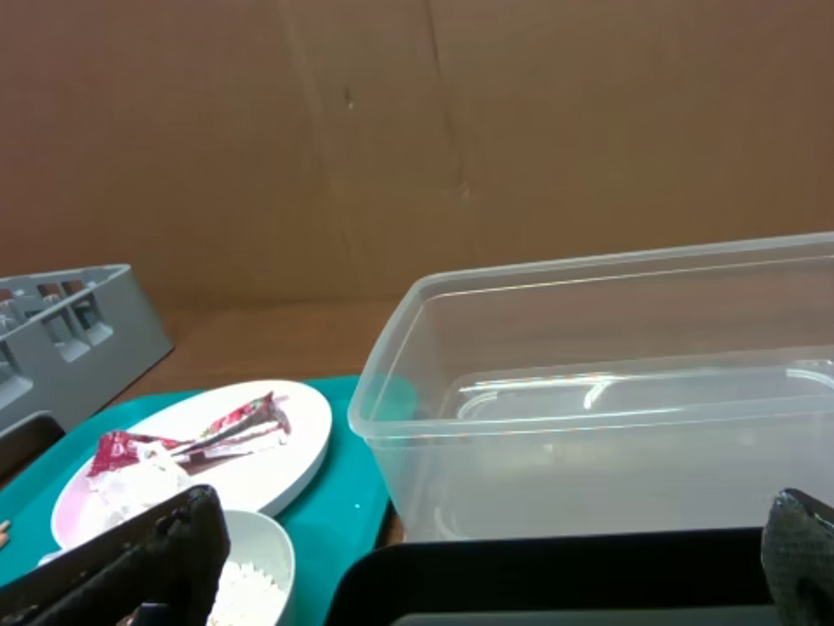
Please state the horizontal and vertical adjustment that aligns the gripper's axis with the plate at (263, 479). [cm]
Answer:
15.9 cm left and 19.5 cm down.
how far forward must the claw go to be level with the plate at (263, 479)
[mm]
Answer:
231 mm.
